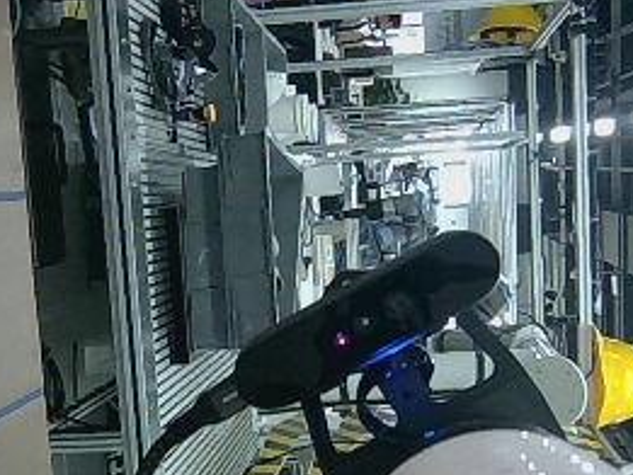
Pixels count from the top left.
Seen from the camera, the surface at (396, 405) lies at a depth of 32.7 centimeters.
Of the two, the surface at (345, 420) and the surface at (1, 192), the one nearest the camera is the surface at (345, 420).
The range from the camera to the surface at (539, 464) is 19.0 centimeters.
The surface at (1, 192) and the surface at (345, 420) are 100.3 centimeters apart.
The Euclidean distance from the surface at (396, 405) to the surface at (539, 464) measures 13.8 centimeters.
